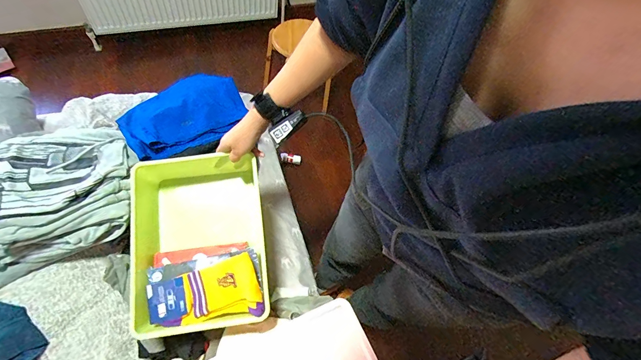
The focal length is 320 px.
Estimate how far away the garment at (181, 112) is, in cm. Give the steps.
Edge pixels: (133, 151), (238, 90)
Physical size ≈ 32.8 cm
Apparent size = sqrt((238 - 133)^2 + (151 - 90)^2) = 121 px
Distance = focal length * physical size / apparent size = 320 * 32.8 / 121 = 86.7 cm
